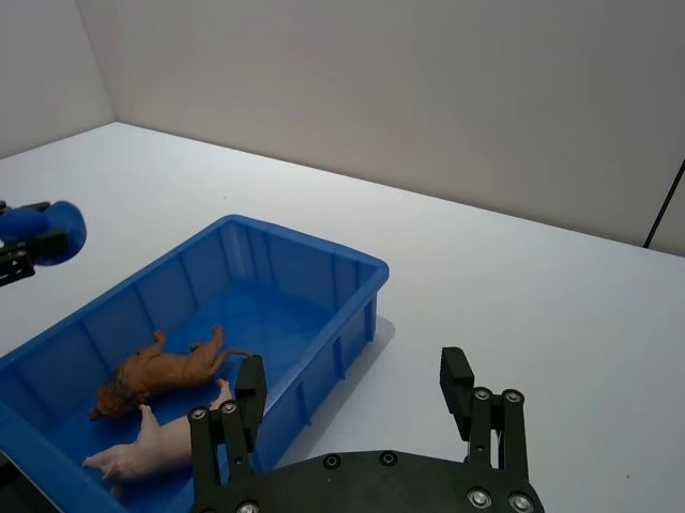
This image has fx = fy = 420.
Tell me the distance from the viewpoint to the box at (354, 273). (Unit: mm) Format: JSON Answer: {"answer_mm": 354}
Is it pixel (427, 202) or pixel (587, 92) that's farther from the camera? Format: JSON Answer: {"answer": "pixel (427, 202)"}
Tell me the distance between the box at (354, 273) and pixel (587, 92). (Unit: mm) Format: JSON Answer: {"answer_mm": 299}
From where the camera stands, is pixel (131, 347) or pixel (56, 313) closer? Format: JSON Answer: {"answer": "pixel (131, 347)"}
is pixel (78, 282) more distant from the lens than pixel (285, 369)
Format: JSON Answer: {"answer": true}
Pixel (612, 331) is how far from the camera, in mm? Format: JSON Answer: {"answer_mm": 365}
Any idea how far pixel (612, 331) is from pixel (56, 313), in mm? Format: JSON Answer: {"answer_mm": 522}
